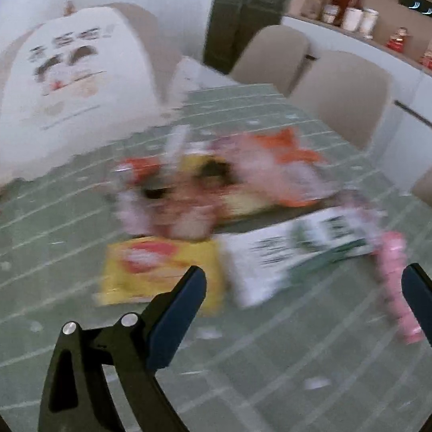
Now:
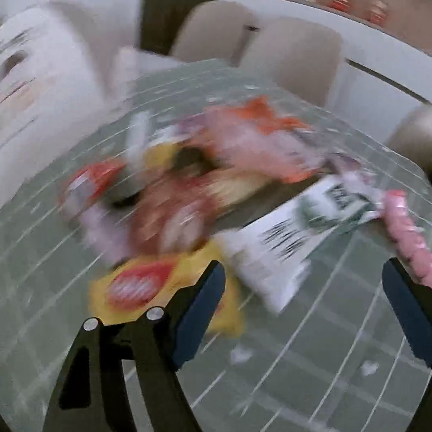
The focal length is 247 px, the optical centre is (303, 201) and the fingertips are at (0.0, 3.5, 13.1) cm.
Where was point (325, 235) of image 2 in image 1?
[309, 256]
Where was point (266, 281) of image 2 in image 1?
[245, 280]
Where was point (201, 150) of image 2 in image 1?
[226, 165]
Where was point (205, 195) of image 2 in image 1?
[218, 202]
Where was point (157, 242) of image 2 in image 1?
[170, 228]
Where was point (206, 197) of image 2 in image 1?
[219, 204]
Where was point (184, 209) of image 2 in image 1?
[198, 209]
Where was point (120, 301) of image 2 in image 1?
[129, 265]
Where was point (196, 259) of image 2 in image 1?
[197, 248]
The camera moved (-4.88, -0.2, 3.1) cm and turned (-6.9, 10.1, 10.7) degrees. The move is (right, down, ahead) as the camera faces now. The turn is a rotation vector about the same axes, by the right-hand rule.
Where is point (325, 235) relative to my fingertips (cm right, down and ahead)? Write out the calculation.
Match in image 1: (309, 256)
Lens distortion: small
Corrected for the turn = (309, 256) rotated by (6.9, -10.1, -10.7) degrees = (273, 228)
Shift in x = 273 − 325 = -52 px
Pixels from centre = 273 − 303 = -30 px
Depth = (focal length × move right − pixels from centre × move ahead) ÷ shift = (247 × (-4.88) − (-30) × 3.1) ÷ (-52) = (-1205.36 − (-93)) ÷ (-52) = -1112.36 ÷ (-52) = 21.4 cm
Right of the camera = (x − centre x) × depth ÷ focal length = (325 − 303) × 21.4 ÷ 247 = 1.9 cm
Down from the camera = (y − centre y) × depth ÷ focal length = (235 − 201) × 21.4 ÷ 247 = 2.9 cm
From the fingertips = (right, down, depth) − fingertips = (1.9, 2.9, 21.4) − (0.0, 3.5, 13.1) = (1.9, -0.6, 8.3) cm
Between the fingers? no
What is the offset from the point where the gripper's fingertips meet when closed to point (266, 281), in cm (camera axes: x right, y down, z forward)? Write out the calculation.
Match in image 1: (245, 280)
Lens distortion: small
Corrected for the turn = (245, 280) rotated by (6.9, -10.1, -10.7) degrees = (213, 265)
Shift in x = 213 − 266 = -53 px
Pixels from centre = 213 − 303 = -90 px
Depth = (focal length × move right − pixels from centre × move ahead) ÷ shift = (247 × (-4.88) − (-90) × 3.1) ÷ (-53) = (-1205.36 − (-279)) ÷ (-53) = -926.36 ÷ (-53) = 17.5 cm
Right of the camera ≈ -2.7 cm
Down from the camera ≈ 6.0 cm
From the fingertips = (right, down, depth) − fingertips = (-2.7, 6.0, 17.5) − (0.0, 3.5, 13.1) = (-2.7, 2.5, 4.4) cm
Between the fingers? no
